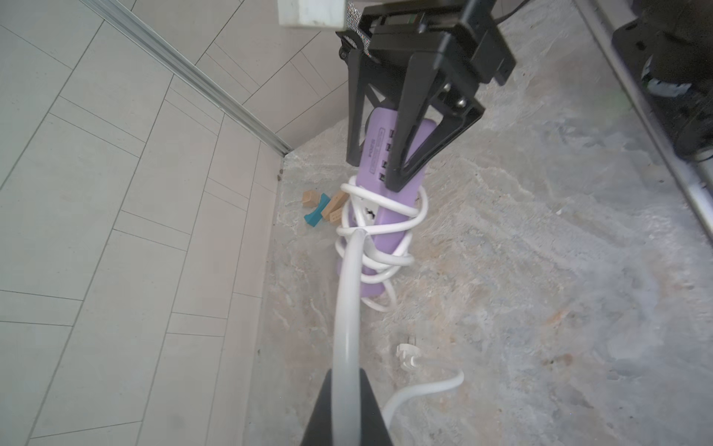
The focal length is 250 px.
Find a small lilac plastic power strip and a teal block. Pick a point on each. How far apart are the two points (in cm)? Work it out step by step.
Small lilac plastic power strip: at (382, 119), depth ≈ 20.4 cm
Teal block: at (313, 217), depth ≈ 59.1 cm
Offset across the image ≈ 12.1 cm
Depth offset = 59.1 − 20.4 = 38.7 cm
Distance = √(offset across the image² + depth offset²) = √(12.1² + 38.7²) = 40.5 cm
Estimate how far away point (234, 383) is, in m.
0.565
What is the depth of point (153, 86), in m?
0.552
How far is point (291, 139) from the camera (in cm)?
81.5
